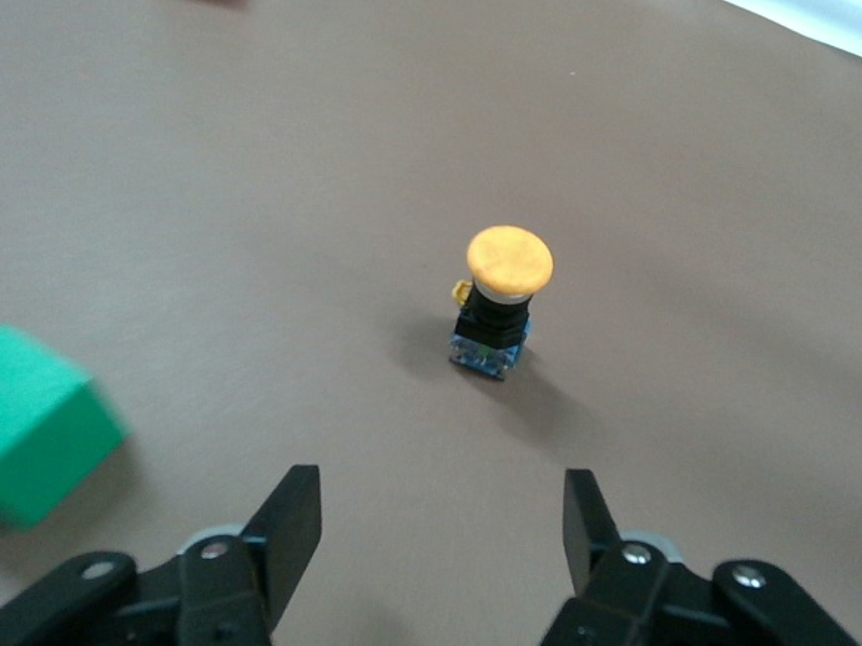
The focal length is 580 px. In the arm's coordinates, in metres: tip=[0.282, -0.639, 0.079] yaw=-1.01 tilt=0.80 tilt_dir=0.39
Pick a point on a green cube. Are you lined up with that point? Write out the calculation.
Green cube: pixel (61, 430)
Spot straight below the gripper: (418, 590)
Gap right in the image ~ -0.138 m
Gap up in the image ~ 0.041 m
Image right, in the arm's axes = (cos(yaw), sin(yaw)) = (cos(-1.01), sin(-1.01)) = (0.532, -0.847)
Image up, in the arm's axes = (-sin(yaw), cos(yaw)) = (0.847, 0.532)
Move = gap right * image right + gap up * image up = -0.138 * (0.532, -0.847) + 0.041 * (0.847, 0.532) = (-0.039, 0.139) m
Goal = tip + move = (0.282, -0.639) + (-0.039, 0.139) = (0.243, -0.500) m
Length of the move = sqrt((-0.039)**2 + 0.139**2) = 0.144 m
Lined up (within 0.02 m)? 0.144 >= 0.02, so no
